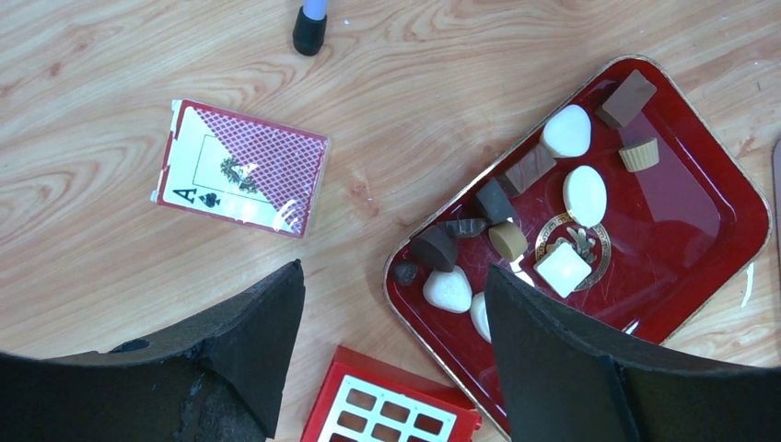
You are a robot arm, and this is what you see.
> Is the breadth of the playing card seen at (242, 161) smaller than 3cm? Answer yes or no.
no
> How far away from the viewer does the playing card seen at (242, 161) sit?
23.9cm
> How long is the playing card seen at (242, 161) at its longest point?
9.1cm
